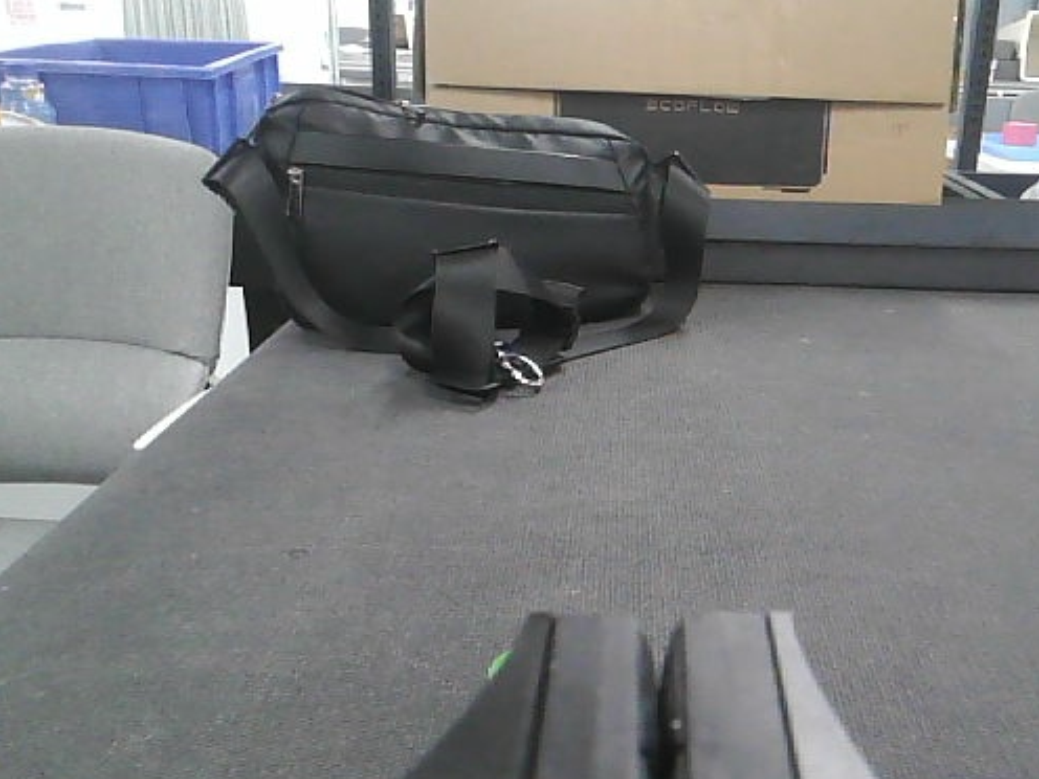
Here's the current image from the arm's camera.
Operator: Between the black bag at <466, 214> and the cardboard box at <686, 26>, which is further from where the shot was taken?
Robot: The cardboard box.
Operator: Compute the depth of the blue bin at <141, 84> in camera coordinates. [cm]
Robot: Around 130.4 centimetres.
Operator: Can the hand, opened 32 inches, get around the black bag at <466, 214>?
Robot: Yes.
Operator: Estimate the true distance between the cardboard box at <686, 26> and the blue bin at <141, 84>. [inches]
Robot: Around 31.5 inches.
